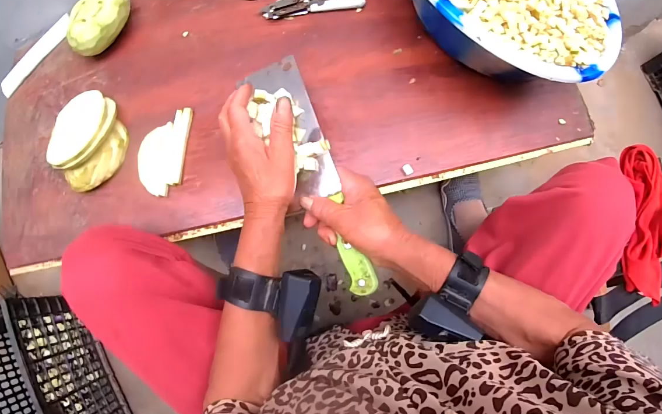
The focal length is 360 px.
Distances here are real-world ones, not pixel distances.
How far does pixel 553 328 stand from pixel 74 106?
64.2cm

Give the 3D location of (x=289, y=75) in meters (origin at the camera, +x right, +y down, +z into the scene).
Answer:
(-0.051, -0.153, 0.400)

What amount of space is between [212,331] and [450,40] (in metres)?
0.480

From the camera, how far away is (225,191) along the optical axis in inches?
17.08

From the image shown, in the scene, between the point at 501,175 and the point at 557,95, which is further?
the point at 501,175

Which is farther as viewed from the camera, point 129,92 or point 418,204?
point 418,204

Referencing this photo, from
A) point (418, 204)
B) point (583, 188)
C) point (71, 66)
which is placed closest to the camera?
point (583, 188)

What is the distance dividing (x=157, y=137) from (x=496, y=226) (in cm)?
43.9

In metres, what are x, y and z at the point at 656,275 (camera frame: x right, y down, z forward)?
(0.553, 0.132, 0.420)

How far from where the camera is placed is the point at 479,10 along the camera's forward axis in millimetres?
364

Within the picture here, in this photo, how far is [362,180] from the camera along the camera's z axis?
367 millimetres

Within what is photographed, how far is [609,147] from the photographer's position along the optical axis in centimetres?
77.6

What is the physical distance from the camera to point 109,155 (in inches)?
16.10

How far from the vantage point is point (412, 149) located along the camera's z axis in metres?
0.447

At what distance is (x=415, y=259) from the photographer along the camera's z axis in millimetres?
331

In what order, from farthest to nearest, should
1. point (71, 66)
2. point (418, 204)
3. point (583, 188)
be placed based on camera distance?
point (418, 204) → point (71, 66) → point (583, 188)

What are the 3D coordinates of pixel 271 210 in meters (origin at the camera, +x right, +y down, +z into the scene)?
(-0.056, 0.004, 0.337)

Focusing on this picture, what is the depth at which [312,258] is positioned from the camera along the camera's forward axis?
2.328 feet

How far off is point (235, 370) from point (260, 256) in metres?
0.115

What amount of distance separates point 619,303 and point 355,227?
460mm

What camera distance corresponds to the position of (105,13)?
0.375 meters

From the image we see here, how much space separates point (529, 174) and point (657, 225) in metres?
0.358
